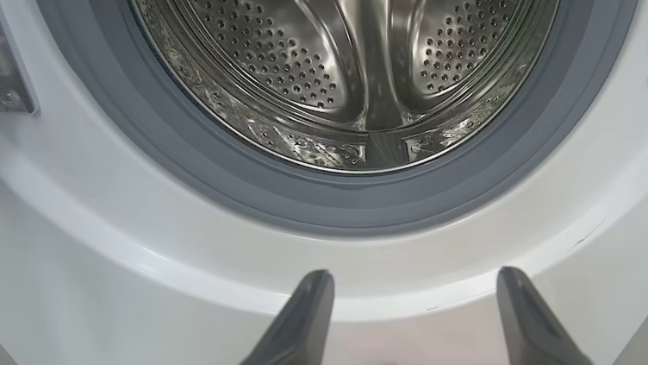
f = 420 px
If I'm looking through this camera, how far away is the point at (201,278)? Seen from the camera, the point at (201,278) lies at a depth of 0.331 m.
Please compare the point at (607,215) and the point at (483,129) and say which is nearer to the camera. Of the point at (483,129) and the point at (607,215), the one nearer the lens is the point at (607,215).
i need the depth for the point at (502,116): The z-distance from the camera to the point at (502,116) is 0.321 m.
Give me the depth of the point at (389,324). The image puts the point at (389,324) at a depth of 0.320 m.
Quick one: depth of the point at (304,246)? Relative to the camera, the point at (304,246) sits at a depth of 0.311 m.
